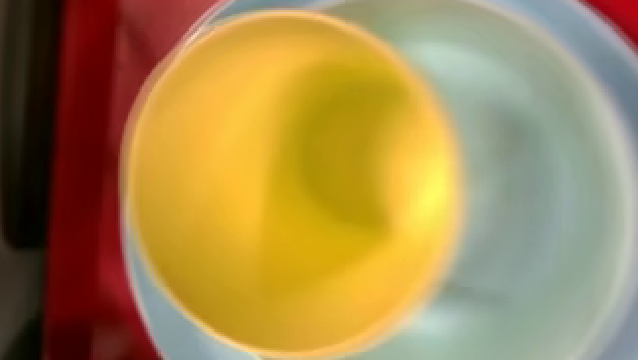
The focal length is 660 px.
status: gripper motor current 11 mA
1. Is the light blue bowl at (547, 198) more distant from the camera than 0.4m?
no
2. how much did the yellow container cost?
can't tell from a photo
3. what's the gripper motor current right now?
the gripper motor current is 11 mA.
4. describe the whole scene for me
it's a blurry close-up of a round yellow container, like a cup or bowl, with a shadow inside it. it overlaps a larger pale blue-green round dish. there's something red behind them, and a dark area along the left edge.
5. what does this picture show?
a blurry view of a round yellow container in front of a pale blue-green round dish, with red in the background.
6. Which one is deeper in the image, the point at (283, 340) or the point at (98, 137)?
My answer is the point at (98, 137).
